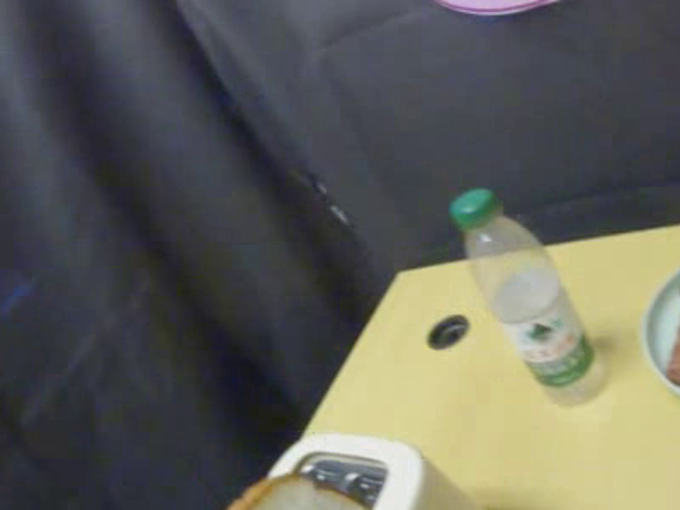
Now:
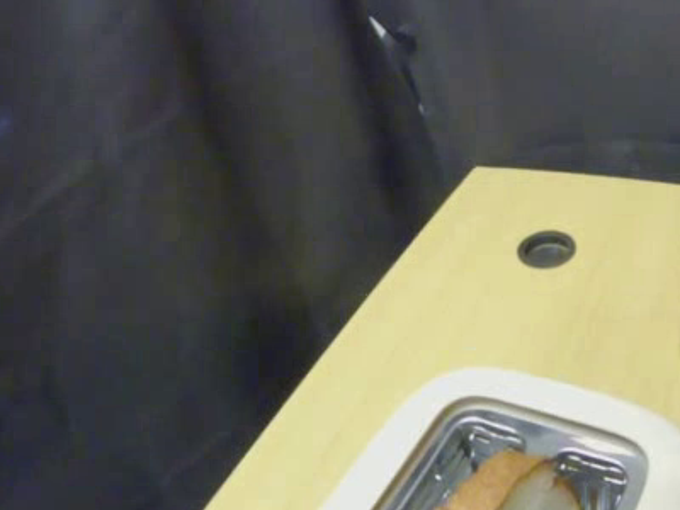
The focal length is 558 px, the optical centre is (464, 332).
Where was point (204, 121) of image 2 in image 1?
[173, 285]
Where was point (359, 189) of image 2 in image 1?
[318, 317]
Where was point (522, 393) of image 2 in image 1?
[339, 445]
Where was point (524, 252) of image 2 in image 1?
[434, 338]
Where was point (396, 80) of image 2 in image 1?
[327, 217]
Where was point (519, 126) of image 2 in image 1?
[424, 229]
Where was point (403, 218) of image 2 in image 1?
[353, 332]
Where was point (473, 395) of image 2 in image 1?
[312, 451]
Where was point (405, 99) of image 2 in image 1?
[329, 228]
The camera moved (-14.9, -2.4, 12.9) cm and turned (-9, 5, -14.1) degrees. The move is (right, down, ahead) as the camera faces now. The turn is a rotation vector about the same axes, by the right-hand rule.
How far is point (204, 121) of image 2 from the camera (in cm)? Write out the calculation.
Match in image 1: (173, 285)
Lens distortion: too large to triangulate
Depth by eye ≈ 55.2 cm
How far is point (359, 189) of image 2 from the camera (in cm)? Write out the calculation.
Match in image 1: (318, 317)
Lens distortion: too large to triangulate
Depth by eye ≈ 74.1 cm
